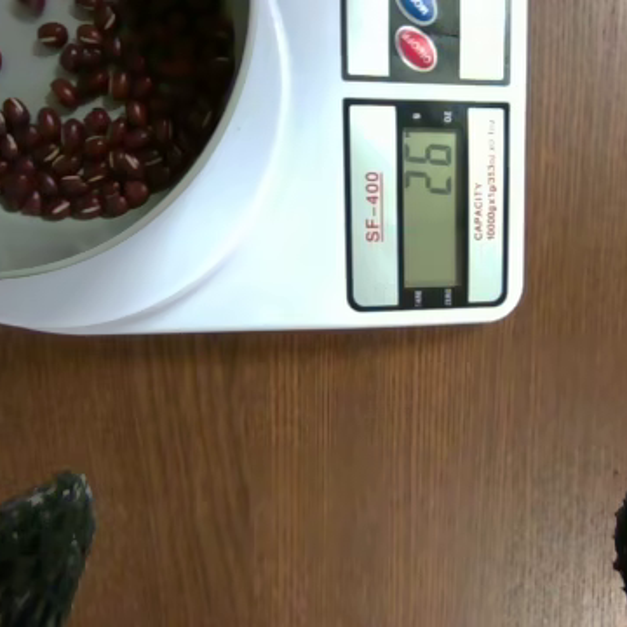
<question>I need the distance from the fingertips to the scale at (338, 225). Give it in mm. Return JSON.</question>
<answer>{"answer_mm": 110}</answer>
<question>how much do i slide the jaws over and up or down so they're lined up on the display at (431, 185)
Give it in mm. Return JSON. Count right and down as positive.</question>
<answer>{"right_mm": 23, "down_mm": -28}</answer>
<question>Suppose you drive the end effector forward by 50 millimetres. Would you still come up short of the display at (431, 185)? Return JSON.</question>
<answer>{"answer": true}</answer>
